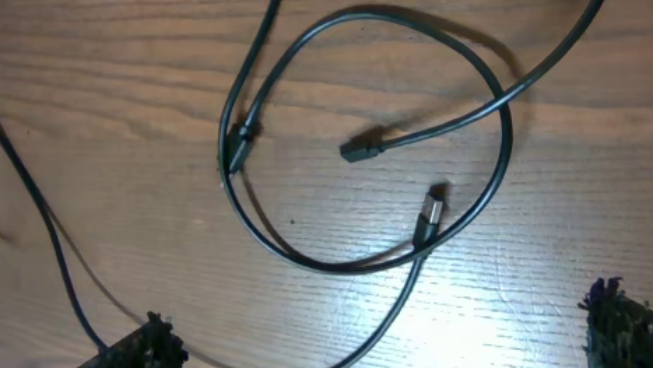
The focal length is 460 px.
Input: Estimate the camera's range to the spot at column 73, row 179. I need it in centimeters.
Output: 34.3
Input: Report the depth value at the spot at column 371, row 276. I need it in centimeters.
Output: 26.0
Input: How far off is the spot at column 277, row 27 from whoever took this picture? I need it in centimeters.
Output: 25.0
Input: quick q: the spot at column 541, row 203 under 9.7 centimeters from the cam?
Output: no
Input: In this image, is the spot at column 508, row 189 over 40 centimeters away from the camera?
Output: no
